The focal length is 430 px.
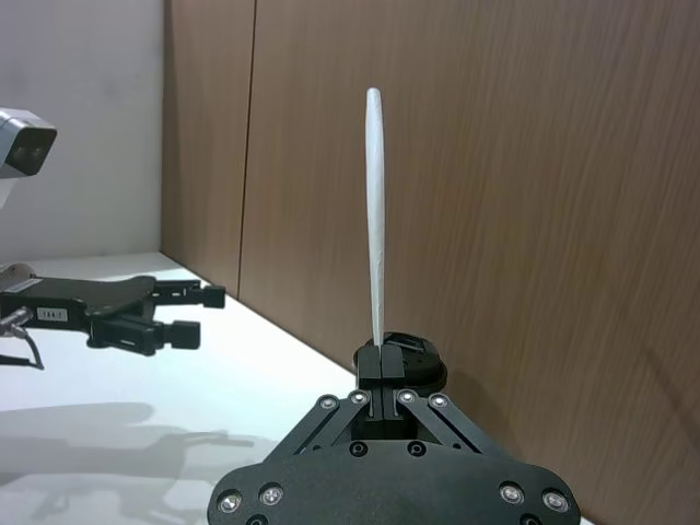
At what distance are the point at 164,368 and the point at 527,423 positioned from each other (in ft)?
1.366

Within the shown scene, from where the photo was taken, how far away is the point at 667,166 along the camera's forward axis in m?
0.307

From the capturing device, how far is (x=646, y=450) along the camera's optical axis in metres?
0.336

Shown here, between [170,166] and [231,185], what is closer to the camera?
[231,185]

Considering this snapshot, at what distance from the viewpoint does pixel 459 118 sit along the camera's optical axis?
422 millimetres

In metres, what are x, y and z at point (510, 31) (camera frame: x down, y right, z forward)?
(-0.206, 0.140, 0.378)

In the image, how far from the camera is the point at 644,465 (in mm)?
338

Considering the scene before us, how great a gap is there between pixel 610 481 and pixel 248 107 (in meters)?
0.666

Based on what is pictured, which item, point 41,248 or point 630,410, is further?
point 41,248

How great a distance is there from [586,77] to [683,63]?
0.202 ft

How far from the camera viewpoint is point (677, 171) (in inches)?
11.95

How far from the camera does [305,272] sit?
62.4 cm

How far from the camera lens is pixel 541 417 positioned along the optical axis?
1.293 feet

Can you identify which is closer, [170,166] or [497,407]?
[497,407]

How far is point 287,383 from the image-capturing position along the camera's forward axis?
527 mm

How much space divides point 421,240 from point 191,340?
0.856 feet

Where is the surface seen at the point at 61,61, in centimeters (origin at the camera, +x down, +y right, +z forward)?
(-37.8, -54.5, 80.0)

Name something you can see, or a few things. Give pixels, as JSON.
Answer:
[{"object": "straw", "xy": [374, 219]}]
